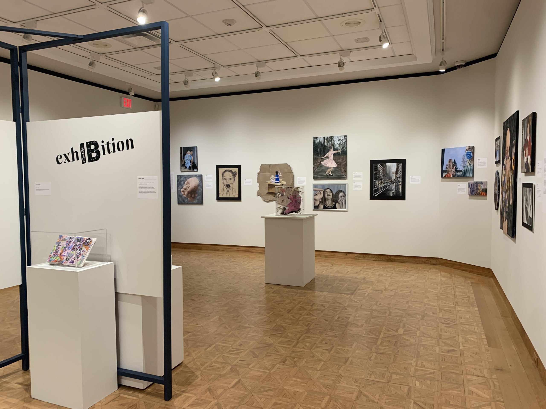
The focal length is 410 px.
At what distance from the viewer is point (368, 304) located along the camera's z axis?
551 centimetres

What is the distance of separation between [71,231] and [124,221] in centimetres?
57

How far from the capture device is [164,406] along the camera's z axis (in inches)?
118

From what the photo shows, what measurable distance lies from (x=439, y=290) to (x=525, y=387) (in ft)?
9.76

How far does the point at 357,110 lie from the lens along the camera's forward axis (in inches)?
343

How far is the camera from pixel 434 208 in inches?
322

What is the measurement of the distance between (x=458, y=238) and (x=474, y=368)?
443 centimetres

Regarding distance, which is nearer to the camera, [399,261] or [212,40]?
[212,40]

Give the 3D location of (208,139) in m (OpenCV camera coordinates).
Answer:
(-1.63, -1.64, 10.29)

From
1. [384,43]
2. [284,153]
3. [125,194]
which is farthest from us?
[284,153]

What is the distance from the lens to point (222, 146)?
10148 millimetres

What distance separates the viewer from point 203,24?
19.0ft

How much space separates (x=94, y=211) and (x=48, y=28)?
13.0 feet

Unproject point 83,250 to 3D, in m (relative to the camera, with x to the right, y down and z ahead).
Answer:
(-1.41, 0.34, 3.05)

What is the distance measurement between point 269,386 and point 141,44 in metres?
5.59

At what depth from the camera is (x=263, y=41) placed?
21.4ft

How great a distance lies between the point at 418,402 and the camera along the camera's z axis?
3025 mm

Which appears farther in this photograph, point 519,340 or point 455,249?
point 455,249

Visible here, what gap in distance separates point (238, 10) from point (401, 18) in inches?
88.5

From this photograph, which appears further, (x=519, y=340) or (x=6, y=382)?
(x=519, y=340)

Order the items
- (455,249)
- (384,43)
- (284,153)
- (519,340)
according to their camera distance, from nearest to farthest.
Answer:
(519,340)
(384,43)
(455,249)
(284,153)

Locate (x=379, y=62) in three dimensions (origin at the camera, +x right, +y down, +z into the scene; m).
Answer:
(1.99, -2.65, 7.66)

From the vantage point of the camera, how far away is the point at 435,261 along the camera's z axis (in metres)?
8.18
